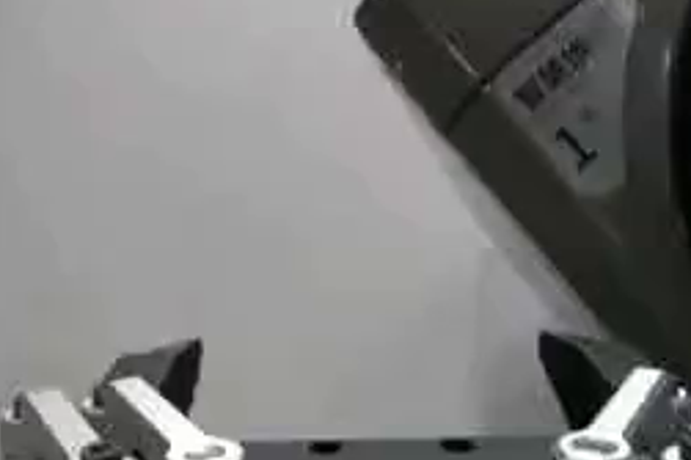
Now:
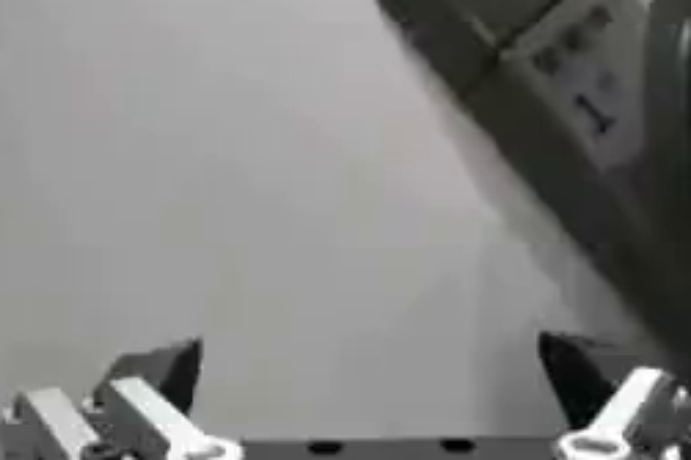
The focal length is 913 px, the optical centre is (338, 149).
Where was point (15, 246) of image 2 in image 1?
[11, 273]
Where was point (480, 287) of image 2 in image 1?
[474, 310]
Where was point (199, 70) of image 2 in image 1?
[193, 95]
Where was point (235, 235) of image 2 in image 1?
[230, 260]
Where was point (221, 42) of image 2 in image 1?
[215, 68]
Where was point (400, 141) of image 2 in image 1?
[393, 165]
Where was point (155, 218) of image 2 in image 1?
[150, 244]
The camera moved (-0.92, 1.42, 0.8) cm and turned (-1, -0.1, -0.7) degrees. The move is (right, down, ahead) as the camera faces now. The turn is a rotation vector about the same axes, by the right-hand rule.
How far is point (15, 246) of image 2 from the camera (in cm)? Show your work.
Same point in image 1: (11, 273)
Lens distortion: small
Corrected for the turn = (11, 273) rotated by (1, 0.1, 0.7) degrees = (12, 253)
Shift in y = 253 - 246 = 7 px, too small to triangulate
Depth ≈ 165.9 cm
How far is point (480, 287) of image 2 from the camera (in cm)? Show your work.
Same point in image 1: (474, 310)
Lens distortion: small
Corrected for the turn = (474, 310) rotated by (1, 0.1, 0.7) degrees = (473, 295)
Shift in y = 295 - 287 = 8 px, too small to triangulate
Depth ≈ 139.8 cm
